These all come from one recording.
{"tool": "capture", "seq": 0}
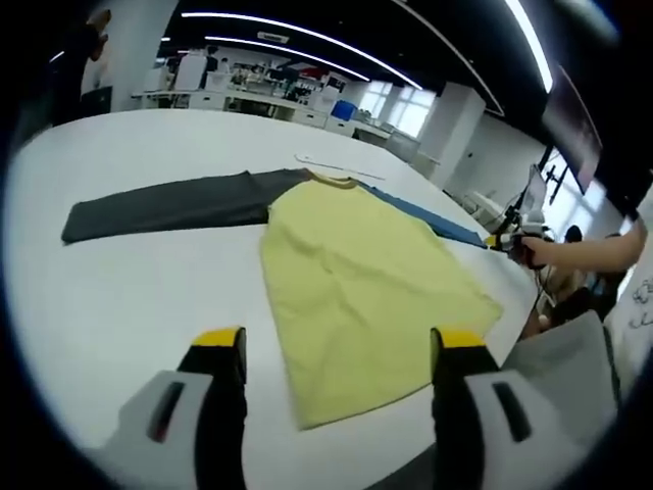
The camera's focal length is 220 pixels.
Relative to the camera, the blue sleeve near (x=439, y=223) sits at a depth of 52.5 centimeters.
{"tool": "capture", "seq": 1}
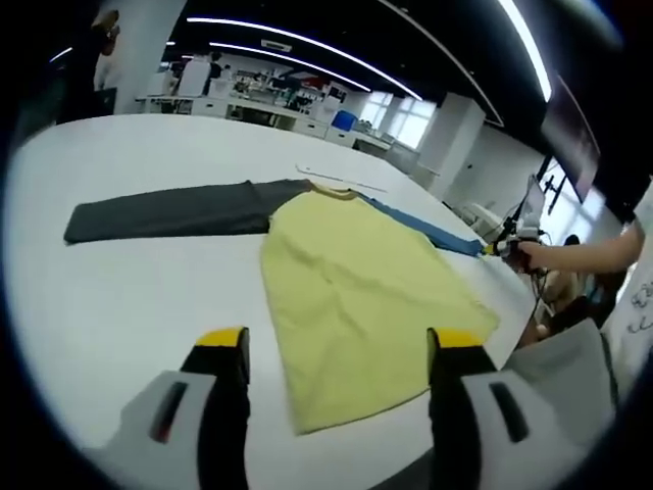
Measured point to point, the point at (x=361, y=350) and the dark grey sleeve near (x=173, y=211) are 28.6 centimeters apart.
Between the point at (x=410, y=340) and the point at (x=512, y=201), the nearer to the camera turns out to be the point at (x=410, y=340).
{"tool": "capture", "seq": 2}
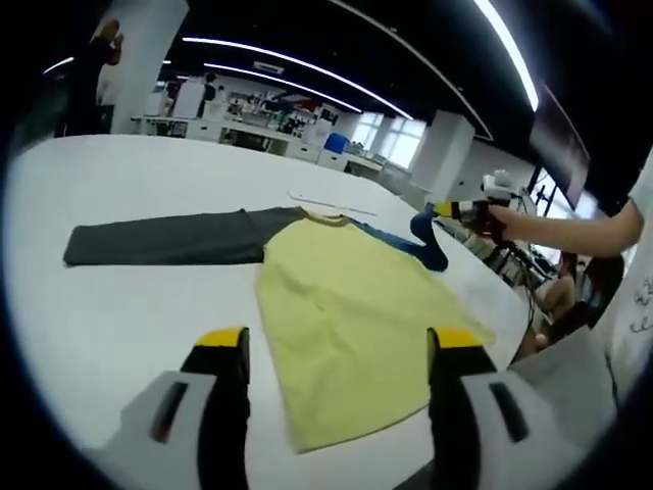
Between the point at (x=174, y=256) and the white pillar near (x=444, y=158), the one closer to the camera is the point at (x=174, y=256).
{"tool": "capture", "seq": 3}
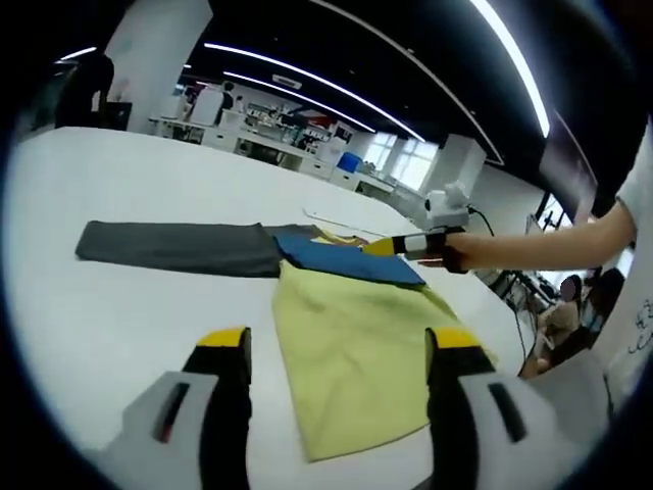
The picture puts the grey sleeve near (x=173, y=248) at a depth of 23.0 centimeters.
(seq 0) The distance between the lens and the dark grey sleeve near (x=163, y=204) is 21.6 centimeters.
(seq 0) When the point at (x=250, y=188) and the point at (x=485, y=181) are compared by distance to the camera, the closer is the point at (x=250, y=188).
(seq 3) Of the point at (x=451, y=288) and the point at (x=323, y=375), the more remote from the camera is the point at (x=451, y=288).
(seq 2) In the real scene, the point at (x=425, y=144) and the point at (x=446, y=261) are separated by 473.4 centimeters, point to point.
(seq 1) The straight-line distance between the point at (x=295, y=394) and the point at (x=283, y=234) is 19.4 centimeters.
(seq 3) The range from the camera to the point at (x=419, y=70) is 225.5 centimeters.
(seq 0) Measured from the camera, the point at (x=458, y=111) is 331.5 centimeters away.
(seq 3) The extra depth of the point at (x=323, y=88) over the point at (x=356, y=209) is 403.6 centimeters.
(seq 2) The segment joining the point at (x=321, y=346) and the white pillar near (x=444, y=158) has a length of 471.4 centimeters.
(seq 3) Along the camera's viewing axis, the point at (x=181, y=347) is 13.3 centimeters out.
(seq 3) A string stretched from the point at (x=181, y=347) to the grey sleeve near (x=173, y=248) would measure 15.3 centimeters.
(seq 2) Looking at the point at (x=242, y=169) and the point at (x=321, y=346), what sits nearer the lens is the point at (x=321, y=346).
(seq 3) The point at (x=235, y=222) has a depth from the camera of 37.1 centimeters.
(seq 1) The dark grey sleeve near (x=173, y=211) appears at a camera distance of 22.8 centimeters.
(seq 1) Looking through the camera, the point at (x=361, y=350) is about 18.4 centimeters away.
